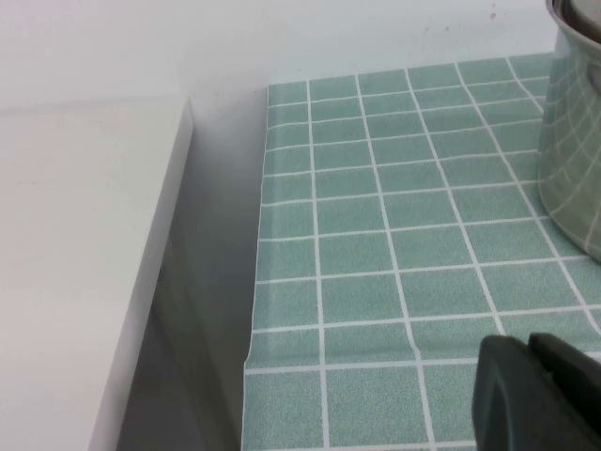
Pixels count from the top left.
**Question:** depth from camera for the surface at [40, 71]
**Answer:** Roughly 0.570 metres.

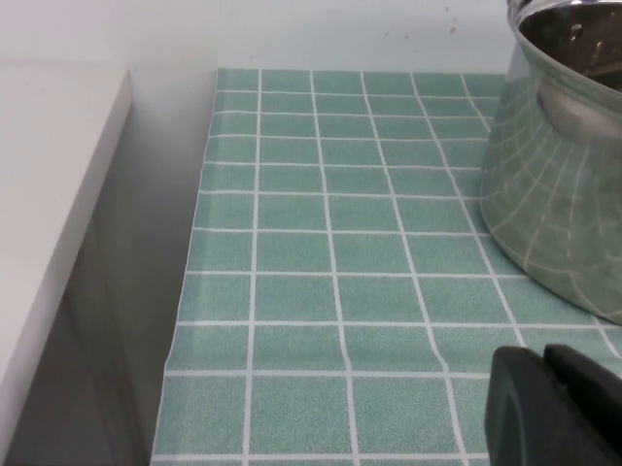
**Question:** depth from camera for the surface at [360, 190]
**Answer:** Roughly 0.420 metres.

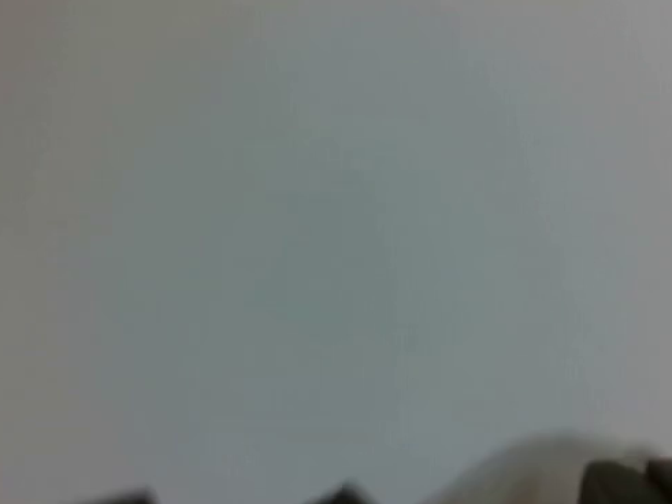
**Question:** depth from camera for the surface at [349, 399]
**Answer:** Roughly 0.592 metres.

